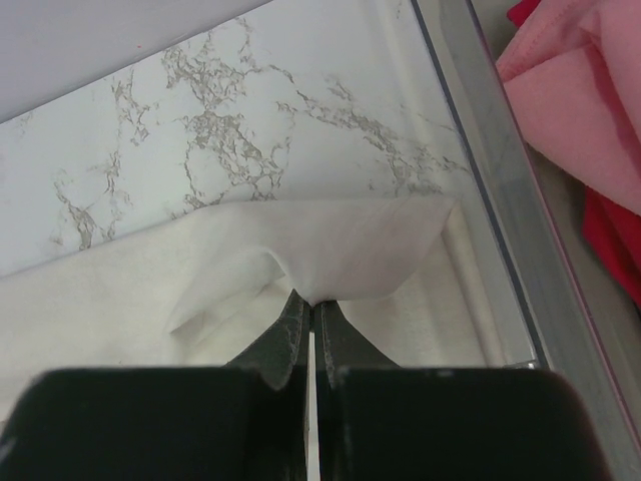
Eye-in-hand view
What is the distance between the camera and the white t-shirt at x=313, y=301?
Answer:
127 millimeters
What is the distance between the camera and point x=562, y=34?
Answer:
139 millimeters
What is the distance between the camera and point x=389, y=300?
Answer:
181 millimeters
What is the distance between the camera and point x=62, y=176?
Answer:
235 millimeters
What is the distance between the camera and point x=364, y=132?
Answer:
190 millimeters
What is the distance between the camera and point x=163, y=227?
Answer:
214 millimeters
